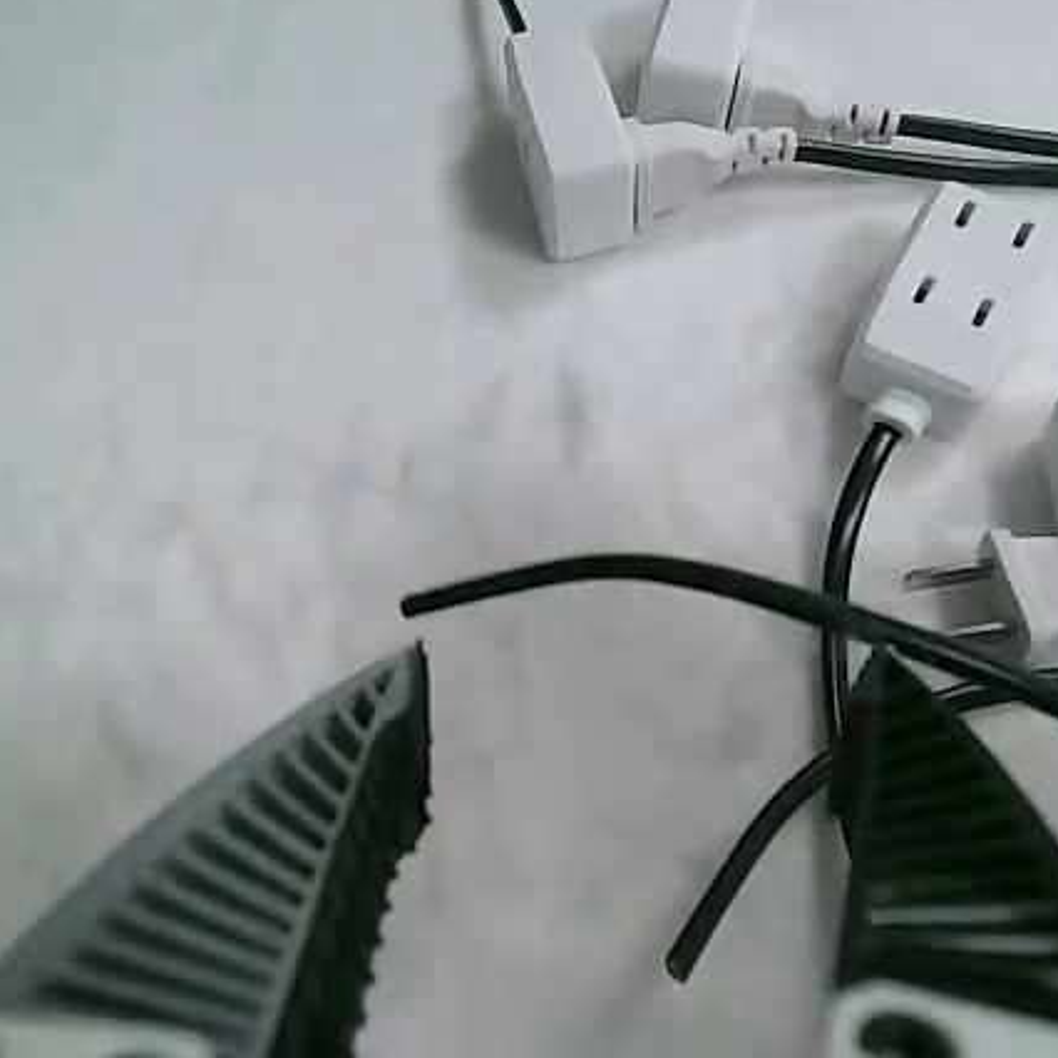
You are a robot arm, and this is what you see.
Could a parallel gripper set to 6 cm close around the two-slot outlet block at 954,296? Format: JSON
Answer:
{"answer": true}
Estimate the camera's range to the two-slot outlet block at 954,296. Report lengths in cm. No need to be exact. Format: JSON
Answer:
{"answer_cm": 22}
